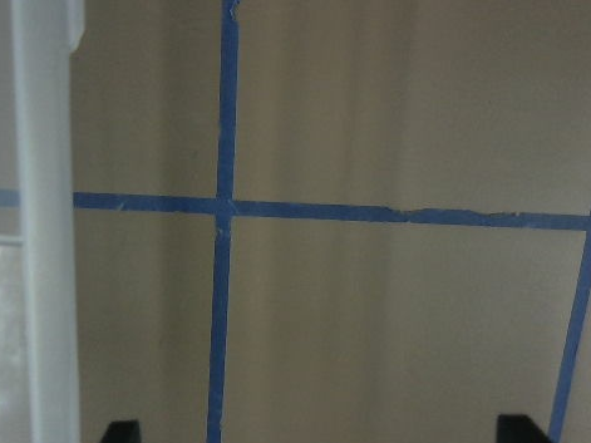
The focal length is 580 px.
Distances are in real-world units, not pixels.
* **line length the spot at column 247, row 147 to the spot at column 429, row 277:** 146 millimeters
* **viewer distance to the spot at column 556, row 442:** 423 millimeters
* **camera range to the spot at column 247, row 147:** 350 millimeters
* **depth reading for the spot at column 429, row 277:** 382 millimeters
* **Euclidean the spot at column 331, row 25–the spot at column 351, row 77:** 32 millimeters
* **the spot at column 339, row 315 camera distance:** 383 millimeters
